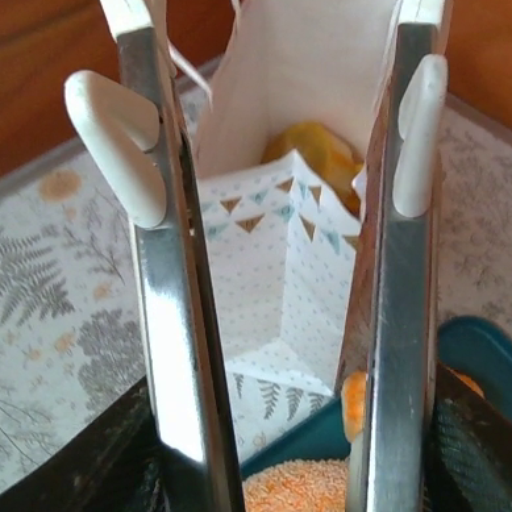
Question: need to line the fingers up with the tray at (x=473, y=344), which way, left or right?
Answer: right

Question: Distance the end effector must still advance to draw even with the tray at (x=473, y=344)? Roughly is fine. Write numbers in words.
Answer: two hundred ninety-five millimetres

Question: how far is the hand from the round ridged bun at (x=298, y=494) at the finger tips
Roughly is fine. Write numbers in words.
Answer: three hundred millimetres

